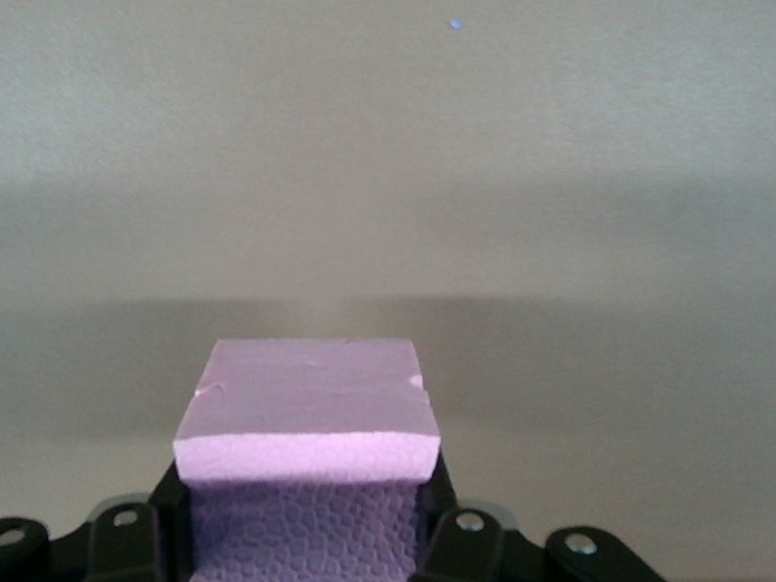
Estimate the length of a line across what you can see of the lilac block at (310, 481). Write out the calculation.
Physical span ≈ 5.3 cm
Opposite edges: (185, 481), (421, 481)
Span in pixels = 421 - 185 = 236 px
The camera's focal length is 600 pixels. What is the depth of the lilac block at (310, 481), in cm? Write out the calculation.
Depth = focal length * physical span / span in pixels = 600 * 5.3 / 236 = 13.5 cm
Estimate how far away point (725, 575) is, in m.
0.326
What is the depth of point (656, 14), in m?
0.275
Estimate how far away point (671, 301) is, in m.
0.299
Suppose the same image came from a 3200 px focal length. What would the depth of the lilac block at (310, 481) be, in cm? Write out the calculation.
Depth = focal length * physical span / span in pixels = 3200 * 5.3 / 236 = 71.9 cm
